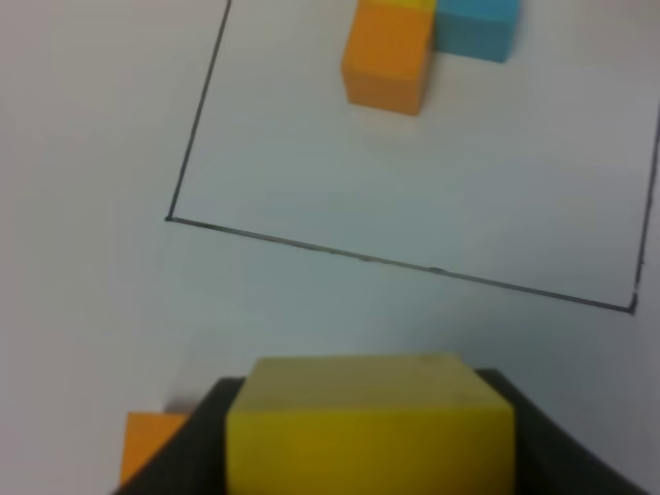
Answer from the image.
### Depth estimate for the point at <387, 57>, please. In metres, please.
0.307

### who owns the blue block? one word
Unknown

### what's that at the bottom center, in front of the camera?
a yellow block

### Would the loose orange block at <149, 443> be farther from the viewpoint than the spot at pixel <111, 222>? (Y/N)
N

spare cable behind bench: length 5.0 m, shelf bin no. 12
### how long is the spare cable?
5.0 m

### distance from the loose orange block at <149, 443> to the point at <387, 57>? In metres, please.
0.217

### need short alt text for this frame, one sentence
Colored blocks on a white surface with dark lines drawn on it, seen from a wrist camera.

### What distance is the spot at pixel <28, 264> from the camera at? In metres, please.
0.354

